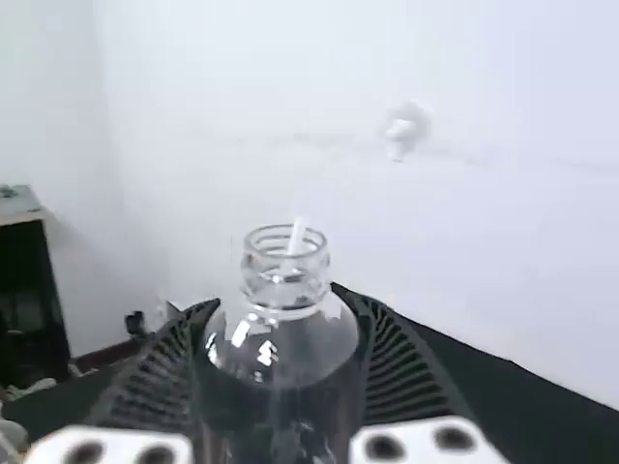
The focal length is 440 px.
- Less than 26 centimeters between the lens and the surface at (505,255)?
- no
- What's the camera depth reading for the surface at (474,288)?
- 53.4 centimeters
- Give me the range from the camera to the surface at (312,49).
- 62.6 centimeters
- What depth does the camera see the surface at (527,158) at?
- 44.9 centimeters
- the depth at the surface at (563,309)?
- 45.4 centimeters
